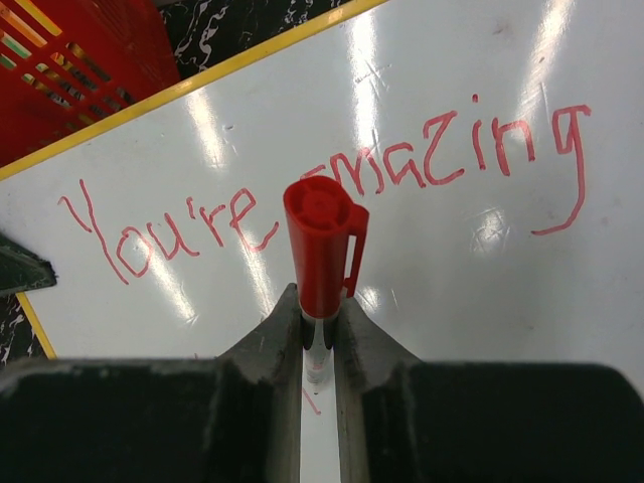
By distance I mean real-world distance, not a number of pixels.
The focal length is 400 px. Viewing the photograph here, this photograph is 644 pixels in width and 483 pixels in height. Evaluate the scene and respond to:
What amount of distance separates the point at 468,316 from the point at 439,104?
96mm

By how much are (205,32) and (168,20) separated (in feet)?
0.292

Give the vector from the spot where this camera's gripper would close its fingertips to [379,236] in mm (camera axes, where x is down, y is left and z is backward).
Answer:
(-23, -27, -35)

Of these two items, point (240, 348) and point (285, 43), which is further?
point (285, 43)

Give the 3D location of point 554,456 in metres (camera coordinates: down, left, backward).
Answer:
(0.016, -0.017, -0.030)

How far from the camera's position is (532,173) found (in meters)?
0.164

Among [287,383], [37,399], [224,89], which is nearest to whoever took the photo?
[37,399]

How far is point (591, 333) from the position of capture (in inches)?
6.83

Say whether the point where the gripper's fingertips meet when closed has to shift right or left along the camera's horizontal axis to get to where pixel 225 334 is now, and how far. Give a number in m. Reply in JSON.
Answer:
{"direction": "left", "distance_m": 0.053}

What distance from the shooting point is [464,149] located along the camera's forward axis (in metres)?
0.167

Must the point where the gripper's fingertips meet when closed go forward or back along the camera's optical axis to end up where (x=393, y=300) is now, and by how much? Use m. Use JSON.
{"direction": "forward", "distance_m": 0.041}

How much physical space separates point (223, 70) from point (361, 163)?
0.077 m

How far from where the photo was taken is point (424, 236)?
0.590ft

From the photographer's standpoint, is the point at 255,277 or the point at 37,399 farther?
the point at 255,277

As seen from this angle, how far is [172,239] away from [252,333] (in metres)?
0.131

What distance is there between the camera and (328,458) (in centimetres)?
22.0

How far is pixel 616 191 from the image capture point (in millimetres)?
158

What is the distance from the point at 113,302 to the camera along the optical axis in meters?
0.229

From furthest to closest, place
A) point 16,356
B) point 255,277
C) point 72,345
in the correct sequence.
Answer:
point 16,356
point 72,345
point 255,277

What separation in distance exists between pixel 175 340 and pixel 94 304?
0.181 ft

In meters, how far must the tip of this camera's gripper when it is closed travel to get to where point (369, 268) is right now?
0.046

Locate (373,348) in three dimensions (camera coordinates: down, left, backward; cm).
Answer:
(2.3, -1.0, -8.6)

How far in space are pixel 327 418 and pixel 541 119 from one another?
179 mm

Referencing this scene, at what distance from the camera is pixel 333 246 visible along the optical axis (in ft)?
0.236

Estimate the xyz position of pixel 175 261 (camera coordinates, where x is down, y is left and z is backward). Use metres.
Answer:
(0.008, 0.081, -0.212)

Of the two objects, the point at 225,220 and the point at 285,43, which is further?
the point at 225,220

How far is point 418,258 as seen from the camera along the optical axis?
7.19 inches
